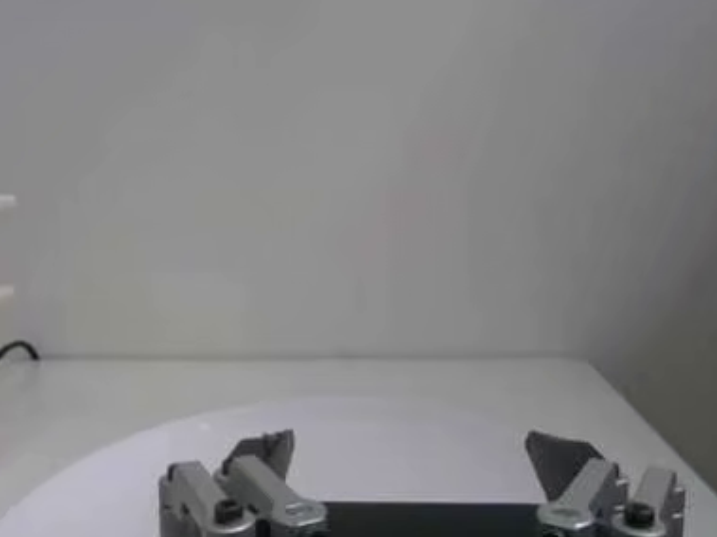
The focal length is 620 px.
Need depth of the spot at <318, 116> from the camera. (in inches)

Approx. 25.1 in

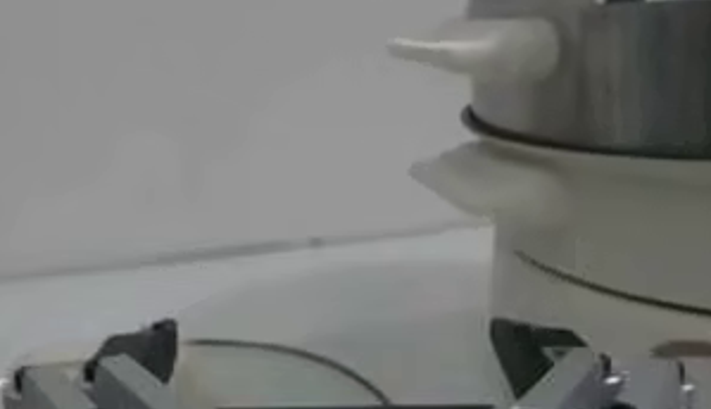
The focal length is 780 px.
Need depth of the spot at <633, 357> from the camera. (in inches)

Approx. 12.3 in

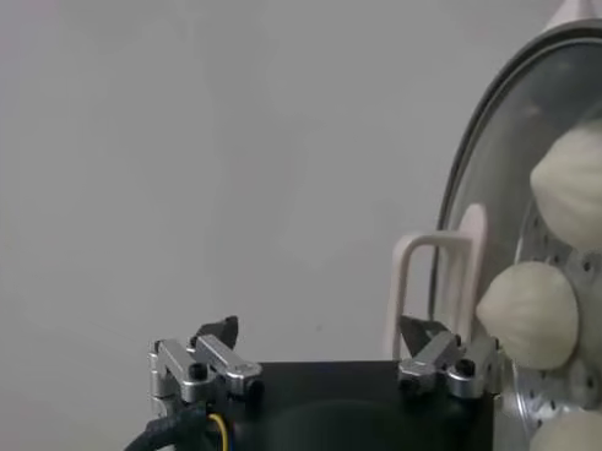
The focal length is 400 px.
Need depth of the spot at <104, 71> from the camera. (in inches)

Approx. 22.8 in

